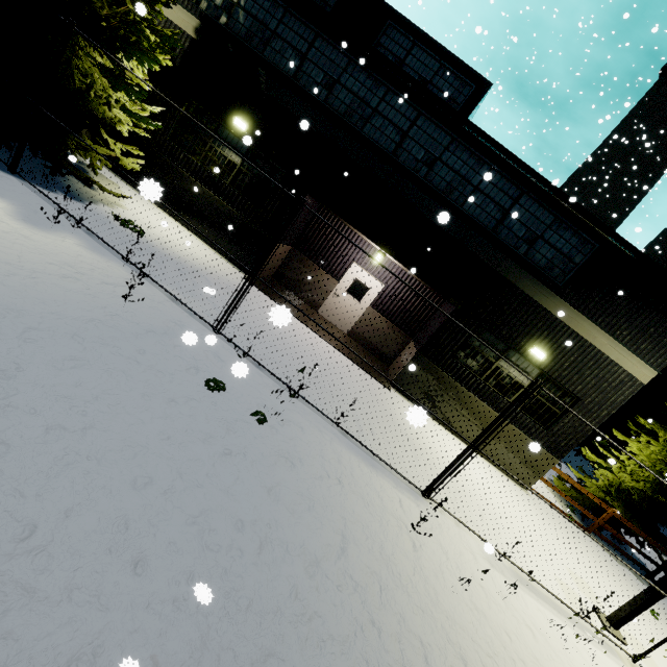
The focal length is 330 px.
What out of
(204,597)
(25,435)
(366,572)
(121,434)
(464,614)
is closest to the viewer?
(204,597)

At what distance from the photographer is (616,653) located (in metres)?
6.36

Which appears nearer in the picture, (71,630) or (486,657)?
(71,630)

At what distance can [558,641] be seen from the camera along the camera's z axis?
549 cm

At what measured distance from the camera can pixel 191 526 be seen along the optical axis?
3.20 m

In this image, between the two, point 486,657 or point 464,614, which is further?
point 464,614

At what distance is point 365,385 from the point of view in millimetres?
9992

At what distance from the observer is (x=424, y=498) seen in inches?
259

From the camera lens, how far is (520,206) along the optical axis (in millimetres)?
10062

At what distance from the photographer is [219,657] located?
2533 millimetres

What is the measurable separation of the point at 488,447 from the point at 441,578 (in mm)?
7528

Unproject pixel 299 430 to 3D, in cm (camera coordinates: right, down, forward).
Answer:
(-58, 168, 574)

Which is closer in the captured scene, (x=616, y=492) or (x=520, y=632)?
(x=520, y=632)

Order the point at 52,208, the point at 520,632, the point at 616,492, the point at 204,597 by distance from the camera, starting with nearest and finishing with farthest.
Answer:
the point at 204,597, the point at 520,632, the point at 52,208, the point at 616,492

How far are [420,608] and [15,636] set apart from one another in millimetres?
4075

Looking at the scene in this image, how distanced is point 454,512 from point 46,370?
6960mm

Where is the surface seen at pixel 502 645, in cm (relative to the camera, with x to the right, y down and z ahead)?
(232, 428, 458)

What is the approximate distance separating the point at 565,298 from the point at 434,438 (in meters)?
5.87

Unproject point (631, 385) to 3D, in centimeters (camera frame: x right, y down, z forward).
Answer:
(927, 161, 1039)

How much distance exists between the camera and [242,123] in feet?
34.5

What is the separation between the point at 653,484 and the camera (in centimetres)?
1202

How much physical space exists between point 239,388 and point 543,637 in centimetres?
633

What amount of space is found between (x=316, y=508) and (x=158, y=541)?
209cm
